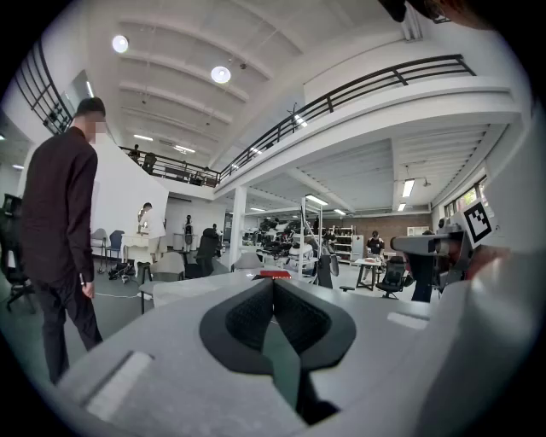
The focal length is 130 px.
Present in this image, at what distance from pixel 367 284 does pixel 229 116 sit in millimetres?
8459

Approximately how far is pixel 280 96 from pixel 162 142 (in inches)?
258.35

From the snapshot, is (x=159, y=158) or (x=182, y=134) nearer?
(x=159, y=158)

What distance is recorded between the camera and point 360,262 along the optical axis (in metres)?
3.080

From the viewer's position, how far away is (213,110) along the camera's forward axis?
453.0 centimetres

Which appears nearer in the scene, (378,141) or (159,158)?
(378,141)

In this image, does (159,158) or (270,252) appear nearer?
(270,252)

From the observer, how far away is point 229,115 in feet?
16.312

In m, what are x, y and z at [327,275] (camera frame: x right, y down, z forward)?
(0.856, 0.920, 1.810)

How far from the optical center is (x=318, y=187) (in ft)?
11.388

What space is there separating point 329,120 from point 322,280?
7.425 ft

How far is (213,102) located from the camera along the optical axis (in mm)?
4159

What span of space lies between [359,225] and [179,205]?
8365 mm

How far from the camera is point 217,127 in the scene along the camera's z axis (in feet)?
17.728

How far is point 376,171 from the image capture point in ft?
7.887

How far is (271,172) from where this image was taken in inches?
102.70

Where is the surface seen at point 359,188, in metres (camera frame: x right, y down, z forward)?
(2.676, -0.857, 3.456)
